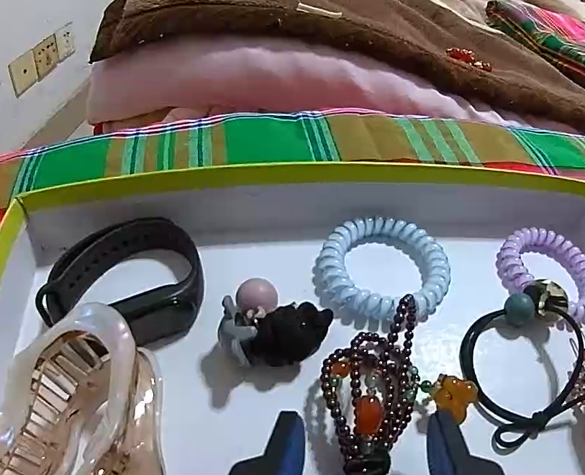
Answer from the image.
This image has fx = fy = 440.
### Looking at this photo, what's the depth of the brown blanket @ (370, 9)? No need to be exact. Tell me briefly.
411 millimeters, roughly.

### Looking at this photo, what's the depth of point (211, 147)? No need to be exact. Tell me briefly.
230 millimeters, roughly.

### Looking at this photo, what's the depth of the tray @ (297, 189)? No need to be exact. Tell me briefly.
182 millimeters, roughly.

